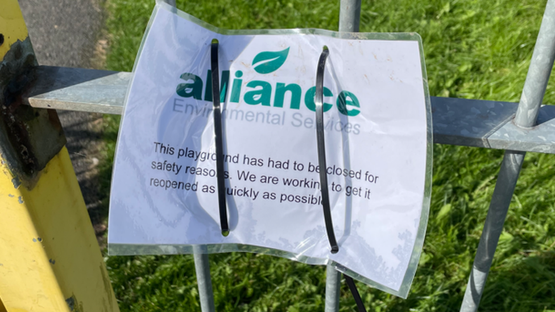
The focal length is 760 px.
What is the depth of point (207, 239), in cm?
70.4
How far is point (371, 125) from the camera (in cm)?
66.7
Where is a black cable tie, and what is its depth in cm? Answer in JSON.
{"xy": [322, 150], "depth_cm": 66.9}
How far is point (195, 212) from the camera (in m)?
0.699
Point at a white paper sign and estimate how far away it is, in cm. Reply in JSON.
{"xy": [276, 149], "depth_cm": 67.9}
